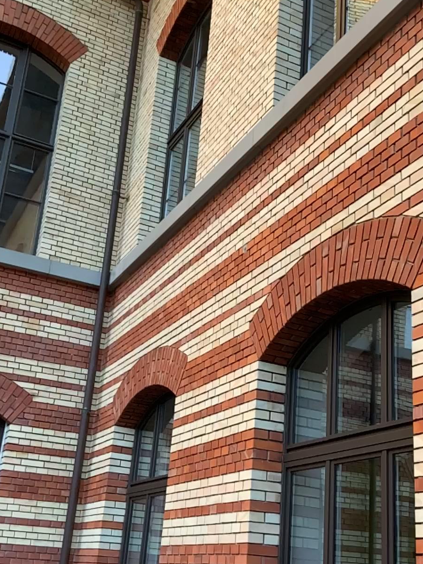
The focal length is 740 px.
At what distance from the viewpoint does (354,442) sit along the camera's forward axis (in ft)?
14.7

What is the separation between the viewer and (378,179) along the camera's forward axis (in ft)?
14.9

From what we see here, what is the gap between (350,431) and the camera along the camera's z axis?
178 inches

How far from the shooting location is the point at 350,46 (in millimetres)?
4840

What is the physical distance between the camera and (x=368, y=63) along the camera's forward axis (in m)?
4.90

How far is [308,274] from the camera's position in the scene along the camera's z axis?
490cm

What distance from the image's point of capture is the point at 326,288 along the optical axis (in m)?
4.77

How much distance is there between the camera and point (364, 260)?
4.45 m
